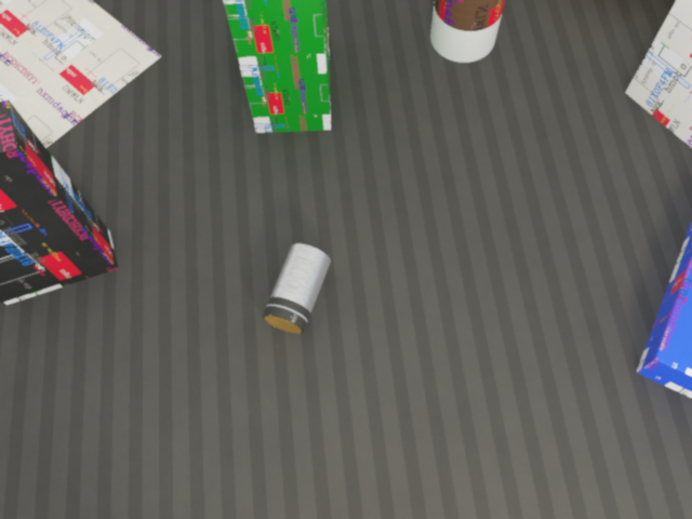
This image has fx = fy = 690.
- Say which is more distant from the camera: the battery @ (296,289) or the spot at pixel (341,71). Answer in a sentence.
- Of the battery @ (296,289) and the spot at pixel (341,71), the one sitting further away is the spot at pixel (341,71).
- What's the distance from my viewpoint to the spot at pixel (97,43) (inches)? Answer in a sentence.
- The spot at pixel (97,43) lies at roughly 25.6 inches from the camera.
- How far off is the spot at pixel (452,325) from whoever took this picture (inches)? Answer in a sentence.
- From the viewpoint of this photo, the spot at pixel (452,325) is 20.9 inches away.
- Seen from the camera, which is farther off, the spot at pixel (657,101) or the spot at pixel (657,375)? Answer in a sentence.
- Depth comparison of the spot at pixel (657,101) and the spot at pixel (657,375): the farther is the spot at pixel (657,101).
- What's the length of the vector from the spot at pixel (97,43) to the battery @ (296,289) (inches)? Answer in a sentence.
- Between the spot at pixel (97,43) and the battery @ (296,289), the distance is 13.0 inches.
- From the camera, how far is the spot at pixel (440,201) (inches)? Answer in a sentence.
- In this image, the depth of the spot at pixel (440,201) is roughly 22.6 inches.
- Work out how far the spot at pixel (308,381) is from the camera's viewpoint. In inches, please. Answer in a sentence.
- The spot at pixel (308,381) lies at roughly 20.3 inches from the camera.
